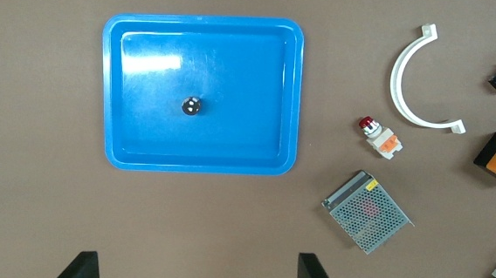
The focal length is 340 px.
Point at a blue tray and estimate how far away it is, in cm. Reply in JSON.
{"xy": [202, 90], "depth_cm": 59.9}
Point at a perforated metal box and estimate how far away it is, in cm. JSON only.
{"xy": [361, 206], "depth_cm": 59.4}
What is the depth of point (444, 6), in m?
0.574
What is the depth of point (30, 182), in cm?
63.0
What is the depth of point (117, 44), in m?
0.578
